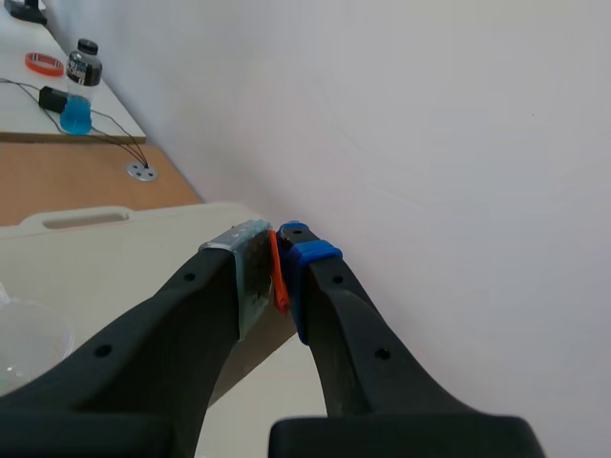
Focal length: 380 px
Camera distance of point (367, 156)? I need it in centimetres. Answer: 67.7
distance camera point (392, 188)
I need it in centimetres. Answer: 65.9
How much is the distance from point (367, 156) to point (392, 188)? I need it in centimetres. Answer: 7.5
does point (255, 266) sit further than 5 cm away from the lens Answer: Yes
